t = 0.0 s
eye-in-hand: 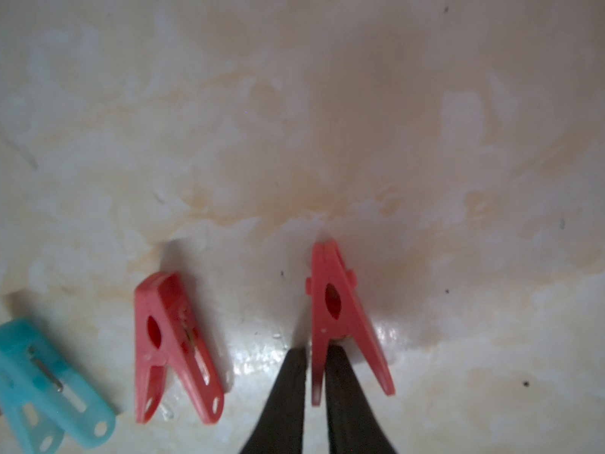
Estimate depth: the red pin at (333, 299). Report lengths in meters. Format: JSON {"estimate_m": 0.081}
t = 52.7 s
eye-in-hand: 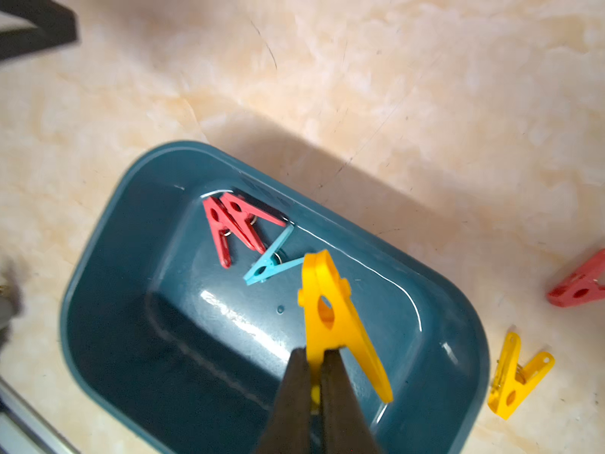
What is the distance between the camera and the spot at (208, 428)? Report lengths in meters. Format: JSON {"estimate_m": 0.180}
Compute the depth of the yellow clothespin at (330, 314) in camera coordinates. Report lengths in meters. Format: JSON {"estimate_m": 0.084}
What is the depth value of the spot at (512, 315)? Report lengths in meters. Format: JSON {"estimate_m": 0.193}
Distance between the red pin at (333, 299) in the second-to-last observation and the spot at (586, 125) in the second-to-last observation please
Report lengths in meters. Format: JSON {"estimate_m": 0.088}
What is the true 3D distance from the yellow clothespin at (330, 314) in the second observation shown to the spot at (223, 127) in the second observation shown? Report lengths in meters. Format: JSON {"estimate_m": 0.200}
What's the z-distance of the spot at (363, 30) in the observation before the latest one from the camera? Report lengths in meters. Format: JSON {"estimate_m": 0.070}
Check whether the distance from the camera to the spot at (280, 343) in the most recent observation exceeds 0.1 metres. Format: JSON {"estimate": true}
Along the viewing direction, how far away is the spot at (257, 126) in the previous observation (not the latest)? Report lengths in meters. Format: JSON {"estimate_m": 0.078}
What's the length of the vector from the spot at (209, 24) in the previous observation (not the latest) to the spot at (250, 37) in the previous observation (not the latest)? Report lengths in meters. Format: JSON {"estimate_m": 0.012}
